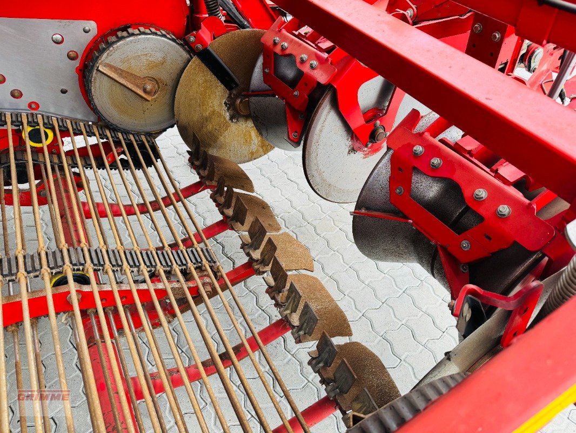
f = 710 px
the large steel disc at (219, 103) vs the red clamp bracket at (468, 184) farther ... The large steel disc
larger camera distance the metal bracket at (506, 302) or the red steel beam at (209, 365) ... The red steel beam
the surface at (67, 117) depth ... 3.1 metres
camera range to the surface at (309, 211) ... 4.1 metres
